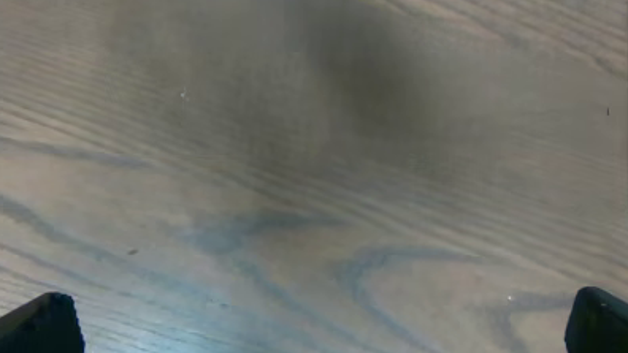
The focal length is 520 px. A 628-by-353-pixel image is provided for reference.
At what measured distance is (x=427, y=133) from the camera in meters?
0.395

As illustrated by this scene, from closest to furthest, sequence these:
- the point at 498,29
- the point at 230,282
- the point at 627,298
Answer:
the point at 230,282 < the point at 627,298 < the point at 498,29

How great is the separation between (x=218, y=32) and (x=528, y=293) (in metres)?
0.303

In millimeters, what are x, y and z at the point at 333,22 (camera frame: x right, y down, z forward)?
(16, -124, 407)

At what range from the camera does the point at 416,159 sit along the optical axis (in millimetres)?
390

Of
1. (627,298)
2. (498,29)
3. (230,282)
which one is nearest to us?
(230,282)

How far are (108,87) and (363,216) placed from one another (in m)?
0.209

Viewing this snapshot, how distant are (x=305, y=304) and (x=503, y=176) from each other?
17.8cm

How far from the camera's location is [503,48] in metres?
0.420

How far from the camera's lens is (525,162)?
1.312ft

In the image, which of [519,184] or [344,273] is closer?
[344,273]

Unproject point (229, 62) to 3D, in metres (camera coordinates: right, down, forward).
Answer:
(-0.065, -0.088, 0.389)

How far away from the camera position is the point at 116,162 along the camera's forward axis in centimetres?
36.3

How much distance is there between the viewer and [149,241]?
0.355m

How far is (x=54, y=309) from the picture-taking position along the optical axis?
3.54 inches

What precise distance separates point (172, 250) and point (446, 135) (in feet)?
0.720

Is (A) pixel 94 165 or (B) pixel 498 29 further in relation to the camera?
(B) pixel 498 29

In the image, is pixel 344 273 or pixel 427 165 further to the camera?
pixel 427 165

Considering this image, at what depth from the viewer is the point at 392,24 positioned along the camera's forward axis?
0.413 m

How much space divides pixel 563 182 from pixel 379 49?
0.177 m

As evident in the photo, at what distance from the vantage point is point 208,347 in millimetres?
346

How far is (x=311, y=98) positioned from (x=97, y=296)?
202 millimetres

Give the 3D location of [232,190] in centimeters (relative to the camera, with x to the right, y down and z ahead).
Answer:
(-5.8, 0.9, 36.9)
